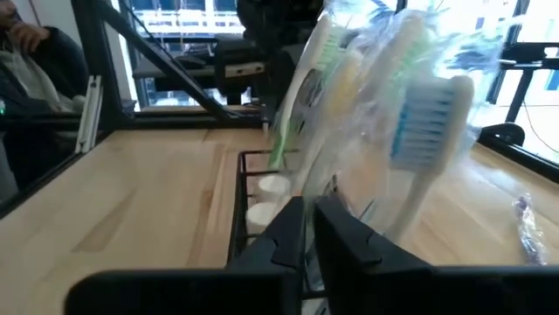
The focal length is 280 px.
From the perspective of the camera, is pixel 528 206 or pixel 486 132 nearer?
pixel 528 206

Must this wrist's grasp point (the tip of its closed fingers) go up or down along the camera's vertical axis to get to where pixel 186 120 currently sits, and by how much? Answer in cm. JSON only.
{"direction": "up", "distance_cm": 9.7}

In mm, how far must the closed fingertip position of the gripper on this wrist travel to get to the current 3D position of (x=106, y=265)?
243

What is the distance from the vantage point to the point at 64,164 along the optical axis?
1.430ft

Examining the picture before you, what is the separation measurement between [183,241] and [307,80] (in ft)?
0.70

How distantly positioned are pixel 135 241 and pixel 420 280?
12.28 inches

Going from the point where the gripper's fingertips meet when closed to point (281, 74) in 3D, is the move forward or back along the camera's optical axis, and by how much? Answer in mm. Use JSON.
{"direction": "forward", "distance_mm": 173}

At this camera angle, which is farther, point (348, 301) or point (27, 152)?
point (27, 152)

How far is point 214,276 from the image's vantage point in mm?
34

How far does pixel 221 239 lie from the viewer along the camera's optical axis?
295 millimetres

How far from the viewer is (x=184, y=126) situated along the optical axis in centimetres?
59.3

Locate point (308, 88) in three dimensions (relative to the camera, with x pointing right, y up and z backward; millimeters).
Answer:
(14, 41, -170)

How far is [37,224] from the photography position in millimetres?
307

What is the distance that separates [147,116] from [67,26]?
10.238ft

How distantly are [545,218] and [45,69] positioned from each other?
170.1cm

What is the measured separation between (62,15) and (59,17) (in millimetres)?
38

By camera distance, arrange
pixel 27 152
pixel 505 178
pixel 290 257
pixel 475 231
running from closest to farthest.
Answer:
1. pixel 290 257
2. pixel 475 231
3. pixel 505 178
4. pixel 27 152

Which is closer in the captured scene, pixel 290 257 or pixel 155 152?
pixel 290 257

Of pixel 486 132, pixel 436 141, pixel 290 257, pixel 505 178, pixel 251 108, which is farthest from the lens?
pixel 251 108

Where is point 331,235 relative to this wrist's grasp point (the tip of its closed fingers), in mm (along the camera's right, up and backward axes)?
(2, -3, 32)

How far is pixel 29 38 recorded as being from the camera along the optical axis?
46.04 inches

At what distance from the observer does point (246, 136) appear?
0.56m

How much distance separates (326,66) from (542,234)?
1.077 feet

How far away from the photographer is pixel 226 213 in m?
0.34

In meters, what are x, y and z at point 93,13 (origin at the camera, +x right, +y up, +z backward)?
(-0.331, 0.250, -0.485)

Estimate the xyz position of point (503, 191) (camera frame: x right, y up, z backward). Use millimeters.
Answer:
(306, -47, -392)

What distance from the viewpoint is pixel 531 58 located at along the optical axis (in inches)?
94.09
